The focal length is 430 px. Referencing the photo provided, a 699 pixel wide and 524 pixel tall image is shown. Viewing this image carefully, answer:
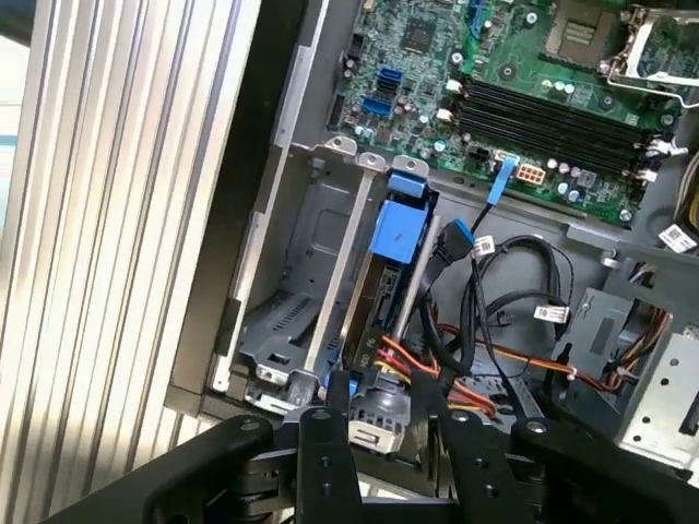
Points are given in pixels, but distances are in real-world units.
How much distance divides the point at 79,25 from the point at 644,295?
1.654 feet

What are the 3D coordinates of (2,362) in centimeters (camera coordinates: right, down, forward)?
(-36.6, 10.1, 45.0)

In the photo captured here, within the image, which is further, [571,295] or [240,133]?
[571,295]

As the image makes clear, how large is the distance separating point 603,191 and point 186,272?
359 mm

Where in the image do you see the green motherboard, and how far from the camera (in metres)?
(524,88), 0.321 metres

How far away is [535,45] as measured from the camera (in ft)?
1.033

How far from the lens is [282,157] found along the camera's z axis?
20.1cm

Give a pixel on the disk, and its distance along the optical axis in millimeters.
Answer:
(382,300), 220 millimeters

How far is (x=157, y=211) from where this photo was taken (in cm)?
39.5

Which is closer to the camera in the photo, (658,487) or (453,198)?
(658,487)

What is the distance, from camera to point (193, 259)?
0.397 m

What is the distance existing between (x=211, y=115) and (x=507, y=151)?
0.820 feet

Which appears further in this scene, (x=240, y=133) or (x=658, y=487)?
(x=240, y=133)

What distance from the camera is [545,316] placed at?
334mm

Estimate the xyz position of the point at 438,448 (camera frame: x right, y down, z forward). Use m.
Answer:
(0.022, 0.046, 0.110)

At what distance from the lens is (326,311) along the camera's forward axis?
0.226 metres

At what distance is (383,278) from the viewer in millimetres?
220

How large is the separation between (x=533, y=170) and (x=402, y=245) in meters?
0.169

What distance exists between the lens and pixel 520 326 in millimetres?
362
